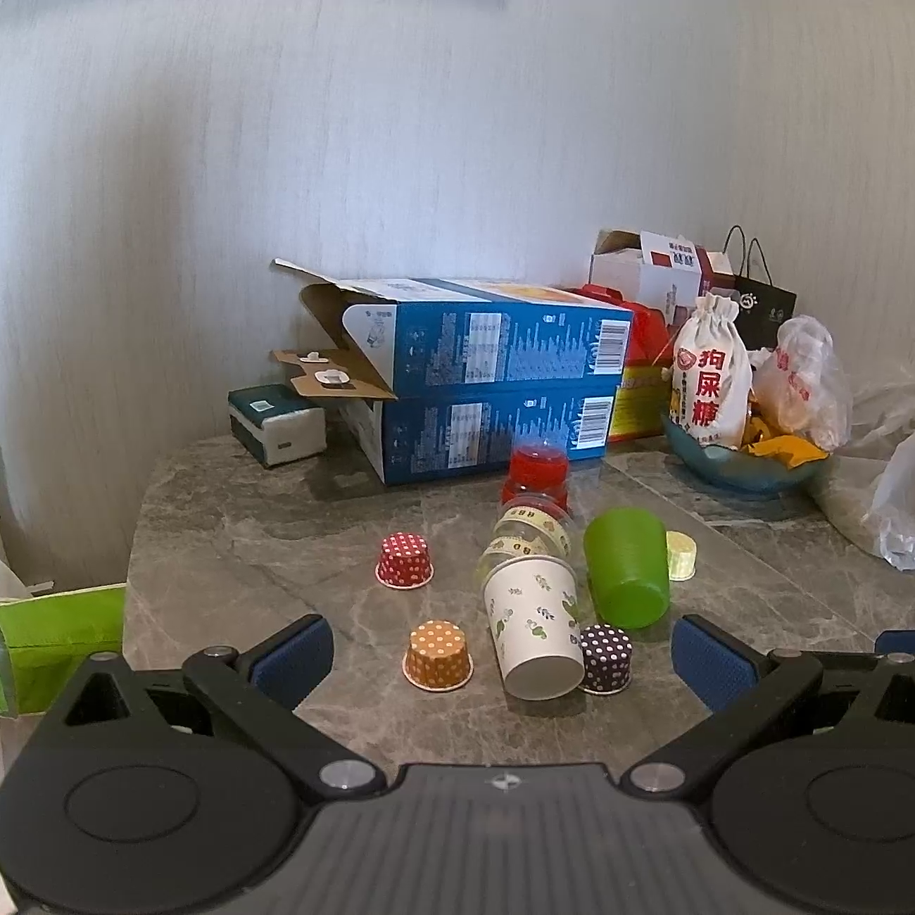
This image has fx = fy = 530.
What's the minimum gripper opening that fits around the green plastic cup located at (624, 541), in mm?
63 mm.
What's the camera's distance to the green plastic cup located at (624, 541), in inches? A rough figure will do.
16 in.
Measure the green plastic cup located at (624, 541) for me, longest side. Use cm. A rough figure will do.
10 cm.
